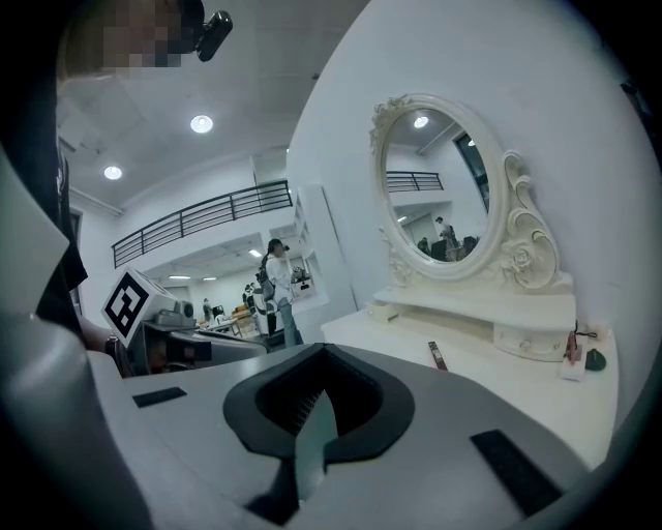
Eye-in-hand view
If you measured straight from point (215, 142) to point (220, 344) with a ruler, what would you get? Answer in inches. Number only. 180.6
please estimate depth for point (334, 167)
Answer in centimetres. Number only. 114.2
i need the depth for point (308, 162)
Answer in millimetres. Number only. 1730
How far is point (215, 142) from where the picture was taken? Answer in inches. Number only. 100.6
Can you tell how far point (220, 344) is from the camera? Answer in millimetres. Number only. 125
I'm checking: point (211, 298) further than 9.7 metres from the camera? no
